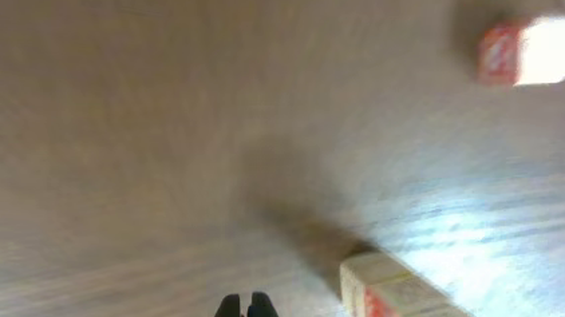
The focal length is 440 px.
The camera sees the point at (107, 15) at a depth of 185 mm.
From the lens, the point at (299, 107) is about 219 mm away.
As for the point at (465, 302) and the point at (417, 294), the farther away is the point at (465, 302).
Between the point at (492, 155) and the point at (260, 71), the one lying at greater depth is the point at (492, 155).
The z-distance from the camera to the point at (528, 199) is 274 mm.
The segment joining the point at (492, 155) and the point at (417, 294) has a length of 103 mm.
